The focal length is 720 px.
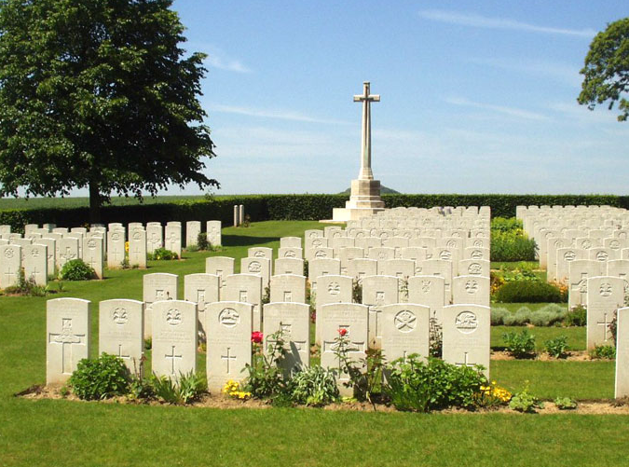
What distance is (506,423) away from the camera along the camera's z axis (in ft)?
24.7

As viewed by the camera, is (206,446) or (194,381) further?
(194,381)

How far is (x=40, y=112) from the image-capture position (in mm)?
28444

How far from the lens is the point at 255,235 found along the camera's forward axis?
35795 mm

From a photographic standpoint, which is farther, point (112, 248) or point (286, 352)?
point (112, 248)

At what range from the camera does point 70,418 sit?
7878 mm

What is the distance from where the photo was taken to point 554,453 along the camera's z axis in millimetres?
6699

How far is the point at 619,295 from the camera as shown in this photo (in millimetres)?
10816

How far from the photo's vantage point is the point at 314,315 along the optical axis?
13.0 m

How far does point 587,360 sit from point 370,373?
3913 mm

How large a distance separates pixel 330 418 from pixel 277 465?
4.49 ft

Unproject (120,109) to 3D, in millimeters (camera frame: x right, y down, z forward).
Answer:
(-7682, -4914, 28745)

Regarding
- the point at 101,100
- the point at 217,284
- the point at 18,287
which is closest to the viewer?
the point at 217,284

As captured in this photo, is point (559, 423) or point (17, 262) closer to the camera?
point (559, 423)

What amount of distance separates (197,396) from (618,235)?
47.6ft

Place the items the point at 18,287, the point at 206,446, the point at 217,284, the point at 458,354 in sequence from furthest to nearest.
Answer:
1. the point at 18,287
2. the point at 217,284
3. the point at 458,354
4. the point at 206,446

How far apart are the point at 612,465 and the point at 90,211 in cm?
2758

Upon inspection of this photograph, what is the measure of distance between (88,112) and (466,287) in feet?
67.5

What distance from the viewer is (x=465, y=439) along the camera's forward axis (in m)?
7.10

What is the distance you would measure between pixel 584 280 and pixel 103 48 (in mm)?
21655

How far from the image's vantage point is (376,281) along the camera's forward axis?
11.5 metres

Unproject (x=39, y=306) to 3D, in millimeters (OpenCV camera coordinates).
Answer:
(-5836, 1543, 15464)

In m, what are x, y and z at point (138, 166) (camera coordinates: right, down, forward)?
(-7.19, -2.74, 29.60)
